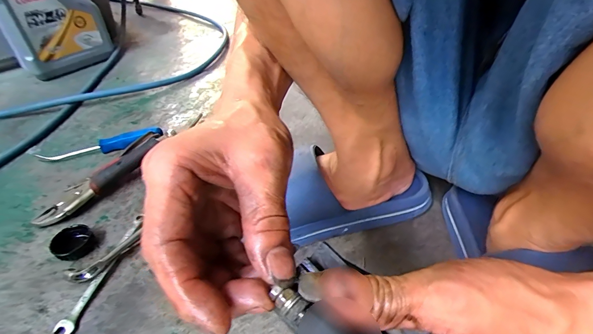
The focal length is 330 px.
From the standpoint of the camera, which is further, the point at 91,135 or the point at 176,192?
the point at 91,135

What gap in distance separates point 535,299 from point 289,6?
188 millimetres

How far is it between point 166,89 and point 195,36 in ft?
1.201

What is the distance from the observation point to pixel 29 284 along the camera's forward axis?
1.231 feet

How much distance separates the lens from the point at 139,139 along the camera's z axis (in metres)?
0.540

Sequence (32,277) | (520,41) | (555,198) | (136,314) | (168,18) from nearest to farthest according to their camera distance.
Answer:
1. (520,41)
2. (555,198)
3. (136,314)
4. (32,277)
5. (168,18)

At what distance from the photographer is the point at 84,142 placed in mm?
593

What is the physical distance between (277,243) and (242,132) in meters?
0.063

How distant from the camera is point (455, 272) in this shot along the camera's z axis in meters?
0.140

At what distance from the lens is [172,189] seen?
0.501 ft

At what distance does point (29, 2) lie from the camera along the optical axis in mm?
672

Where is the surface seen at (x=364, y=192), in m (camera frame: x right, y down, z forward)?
(0.076, 0.029, 0.376)

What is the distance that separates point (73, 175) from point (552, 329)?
1.977 ft

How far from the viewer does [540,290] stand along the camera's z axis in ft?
0.458

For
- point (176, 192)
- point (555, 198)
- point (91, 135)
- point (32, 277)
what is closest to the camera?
point (176, 192)

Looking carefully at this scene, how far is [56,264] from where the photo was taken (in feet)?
1.295

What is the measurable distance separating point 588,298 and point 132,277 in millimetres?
397

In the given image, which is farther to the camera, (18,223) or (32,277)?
(18,223)

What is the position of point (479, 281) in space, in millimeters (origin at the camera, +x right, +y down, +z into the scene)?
(76, 47, 138)

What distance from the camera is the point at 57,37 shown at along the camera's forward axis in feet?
2.503

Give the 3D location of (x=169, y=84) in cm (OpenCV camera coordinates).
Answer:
(-28.1, -18.3, 73.7)

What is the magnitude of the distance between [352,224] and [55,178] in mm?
462

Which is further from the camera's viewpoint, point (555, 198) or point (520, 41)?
point (555, 198)
